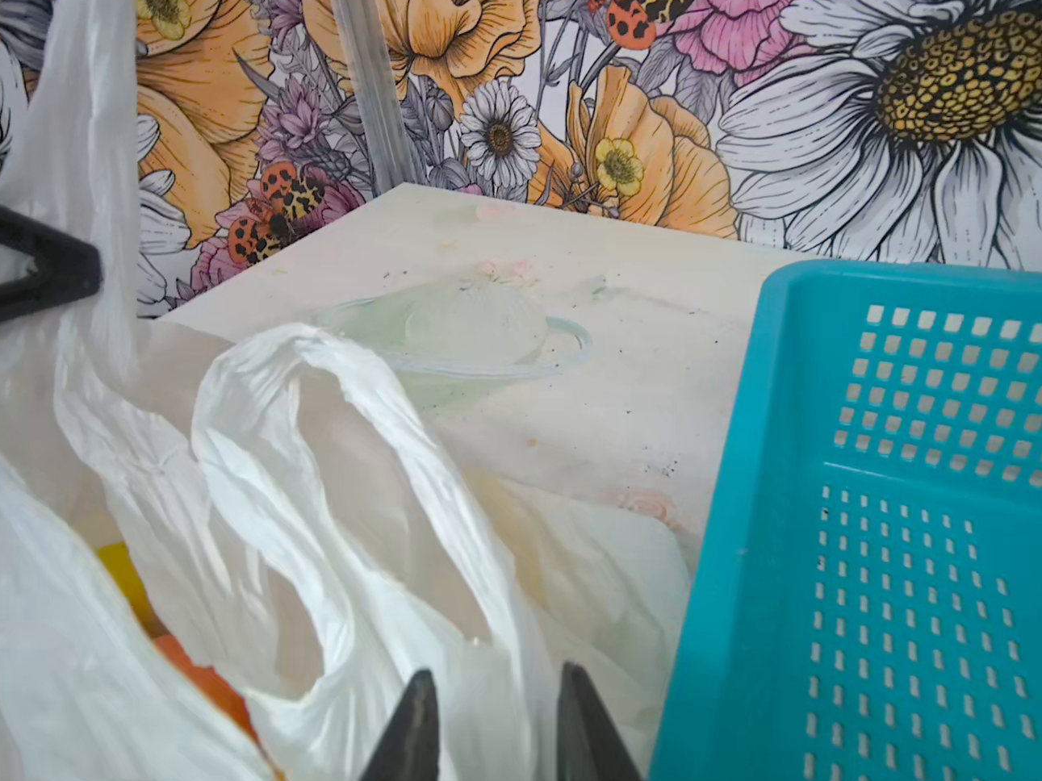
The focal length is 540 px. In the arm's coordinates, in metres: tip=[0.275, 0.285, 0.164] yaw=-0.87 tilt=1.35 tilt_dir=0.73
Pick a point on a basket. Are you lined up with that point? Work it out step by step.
Basket: at (983, 648)
Spot straight below the gripper: below the image
Gap right in the image ≈ 0.190 m
Gap up in the image ≈ 0.071 m
Image right, in the arm's axes = (cos(yaw), sin(yaw)) = (cos(-0.87), sin(-0.87)) = (0.645, -0.764)
Image up, in the arm's axes = (-sin(yaw), cos(yaw)) = (0.764, 0.645)
Move = gap right · image right + gap up · image up = 0.190 · (0.645, -0.764) + 0.071 · (0.764, 0.645) = (0.177, -0.099) m
Goal = tip + move = (0.275, 0.285) + (0.177, -0.099) = (0.452, 0.186) m
Distance to move = √(0.177² + (-0.099)²) = 0.203 m
Lined up (within 0.02 m)? 0.203 ≥ 0.02, so no
